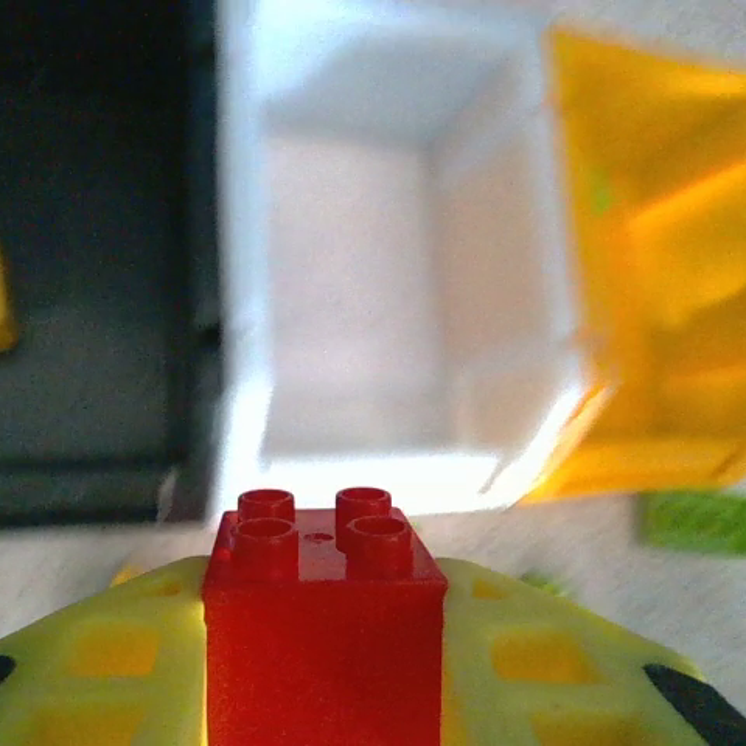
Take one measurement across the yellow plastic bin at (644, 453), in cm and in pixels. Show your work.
True span ≈ 17.8 cm
Edge pixels: (666, 487), (691, 64)
Span in the image = √((691 − 666)² + (487 − 64)²) = 424 px
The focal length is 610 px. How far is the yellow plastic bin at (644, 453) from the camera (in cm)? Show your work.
Distance from the camera = focal length × true span / span in the image = 610 × 17.8 / 424 = 25.6 cm
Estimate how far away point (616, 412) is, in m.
0.297
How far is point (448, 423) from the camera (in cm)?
27.1
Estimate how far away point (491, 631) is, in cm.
6.9
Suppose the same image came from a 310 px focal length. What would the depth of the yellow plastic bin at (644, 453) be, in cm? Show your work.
Distance from the camera = focal length × true span / span in the image = 310 × 17.8 / 424 = 13.0 cm
